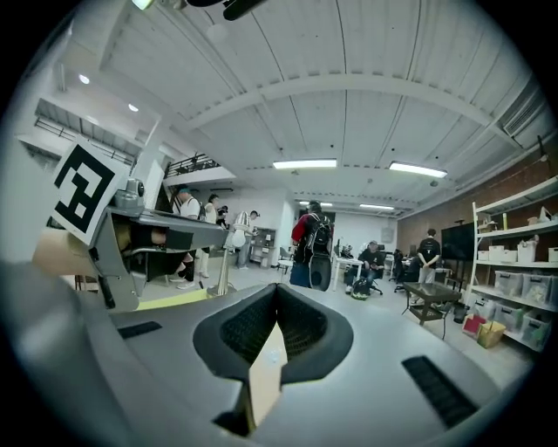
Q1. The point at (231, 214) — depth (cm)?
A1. Its depth is about 486.3cm.

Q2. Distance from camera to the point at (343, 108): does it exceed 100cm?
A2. Yes.

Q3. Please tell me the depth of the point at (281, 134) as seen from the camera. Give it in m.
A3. Maybe 1.970m.

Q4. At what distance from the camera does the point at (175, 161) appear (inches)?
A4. It's roughly 235.6in from the lens.

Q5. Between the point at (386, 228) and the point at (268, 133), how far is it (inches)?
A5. Best guess: 220.8in.

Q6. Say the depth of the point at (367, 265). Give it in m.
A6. Around 2.511m.

